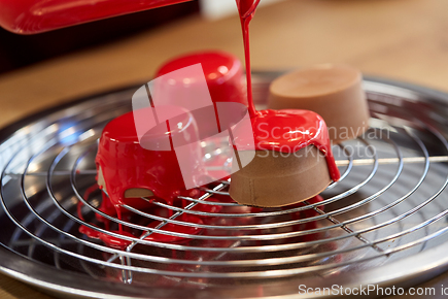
depth to the pastry on rack @ (284, 160): 56.8 cm
max dimension of the beige mousse cake @ (280, 178): 6.8 cm
the beige mousse cake @ (280, 178) depth (from camera): 56.9 cm
the pastry on rack @ (284, 160) width (real): 6.8 cm
